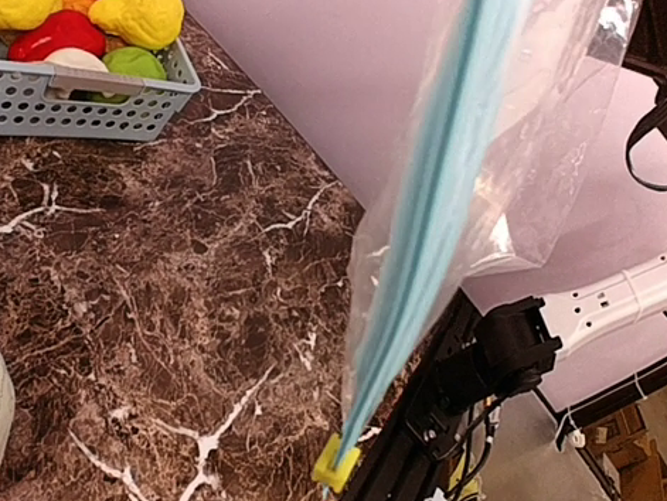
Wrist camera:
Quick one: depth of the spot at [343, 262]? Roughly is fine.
approximately 56 centimetres

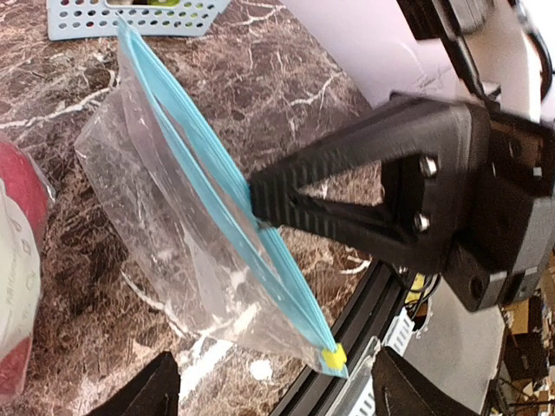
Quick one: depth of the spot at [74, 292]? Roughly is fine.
approximately 18 centimetres

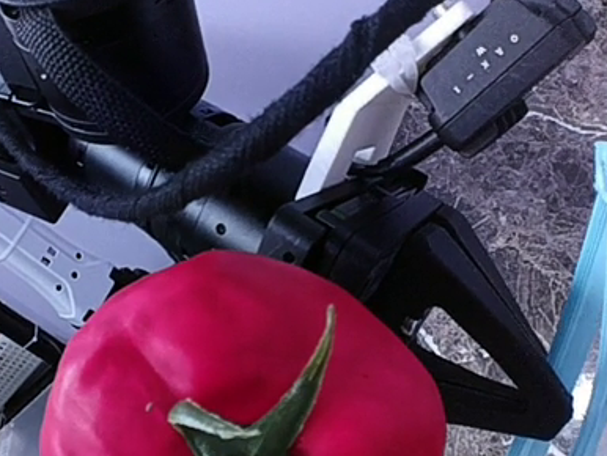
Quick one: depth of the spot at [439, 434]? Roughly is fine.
approximately 9 centimetres

